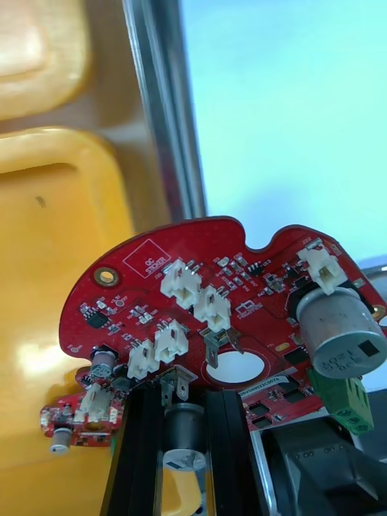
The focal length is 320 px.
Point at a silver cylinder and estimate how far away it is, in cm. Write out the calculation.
Location: (60, 441)
Edge pixels: (51, 439), (70, 443)
Apparent span = sqrt((70 - 51)^2 + (443 - 439)^2) = 19 px
Actual span ≈ 1.6 cm
Distance from the camera = focal length * actual span / apparent span = 320 * 1.6 / 19 = 26.9 cm
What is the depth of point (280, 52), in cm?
18.5
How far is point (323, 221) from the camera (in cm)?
23.3
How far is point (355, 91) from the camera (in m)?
0.199
